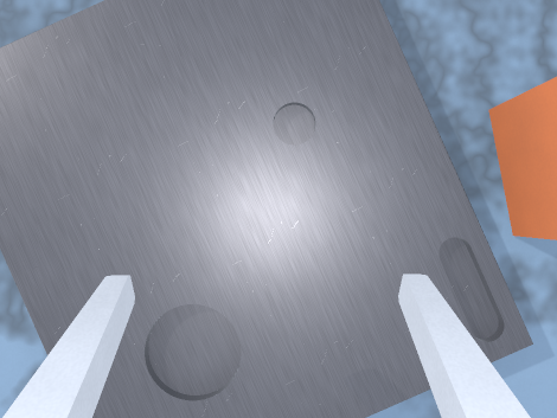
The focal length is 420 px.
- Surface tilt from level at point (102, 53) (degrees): 0 deg
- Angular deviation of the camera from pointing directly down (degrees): 0 deg
